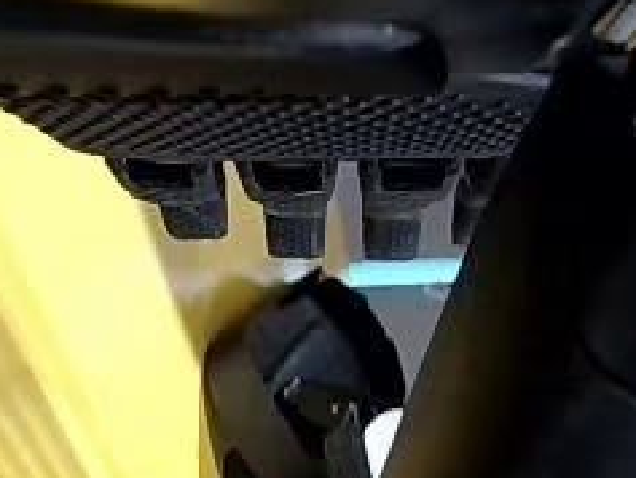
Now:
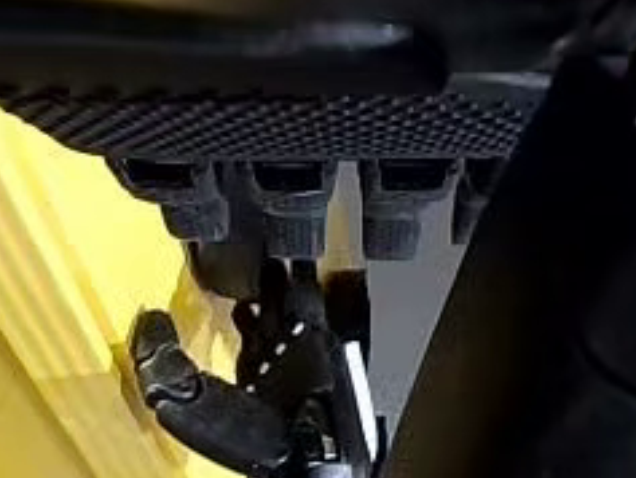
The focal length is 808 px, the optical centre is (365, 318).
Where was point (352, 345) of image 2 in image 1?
out of view
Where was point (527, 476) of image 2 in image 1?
on the gripper
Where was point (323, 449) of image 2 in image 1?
out of view
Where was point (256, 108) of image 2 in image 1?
on the gripper
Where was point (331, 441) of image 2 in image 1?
out of view
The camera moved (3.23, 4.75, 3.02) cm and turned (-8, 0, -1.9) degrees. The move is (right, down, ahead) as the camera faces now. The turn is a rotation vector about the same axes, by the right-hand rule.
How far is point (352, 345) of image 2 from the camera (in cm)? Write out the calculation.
In image 1: out of view, so can't triangulate
Depth ≈ 39.1 cm
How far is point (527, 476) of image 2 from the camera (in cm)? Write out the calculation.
In image 1: it moves with the camera, so can't triangulate
Depth ≈ 6.6 cm
